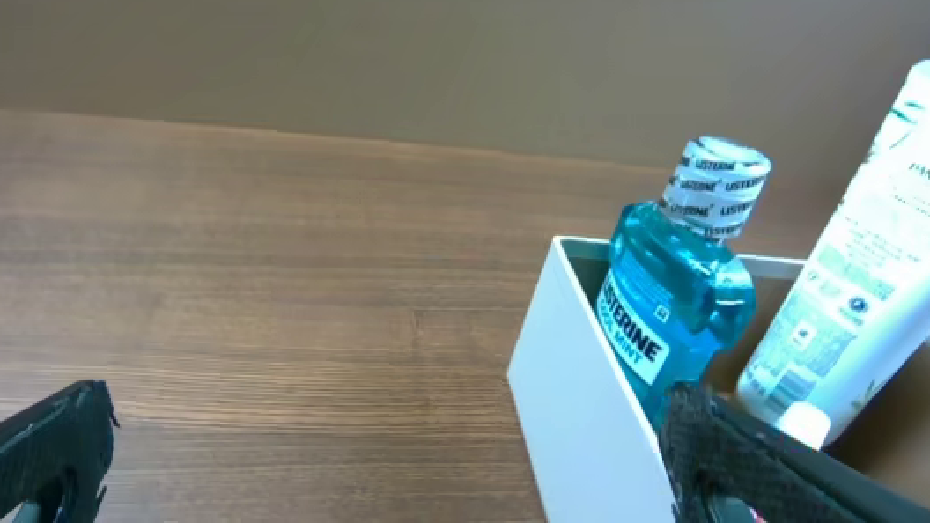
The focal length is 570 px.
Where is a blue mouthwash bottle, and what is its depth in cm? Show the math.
Location: (677, 302)
Endpoints: (609, 264), (755, 298)
Size in the image = sqrt((755 - 609)^2 + (298 - 264)^2) = 150 px
True size: about 6.1 cm
Depth = focal length * true size / size in the image = 570 * 6.1 / 150 = 23.2 cm
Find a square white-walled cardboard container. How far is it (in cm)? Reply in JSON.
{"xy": [587, 428], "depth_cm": 23.4}
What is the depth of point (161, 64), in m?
0.56
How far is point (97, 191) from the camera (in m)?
0.46
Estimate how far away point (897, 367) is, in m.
0.26
